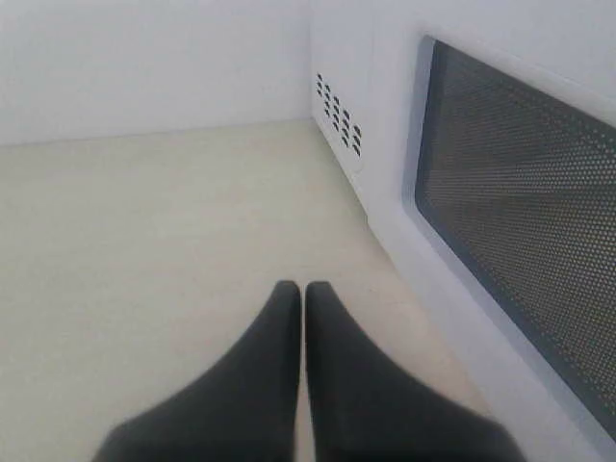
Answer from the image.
* **camera depth of the point at (523, 164) (cm):** 22.8
* **Distance (the point at (485, 256), the point at (584, 222)) (cm):** 8.4
* **the point at (485, 256) camera depth (cm):** 27.7
* **estimated 3D distance, the point at (491, 331) to the point at (238, 198) (cm):** 31.2
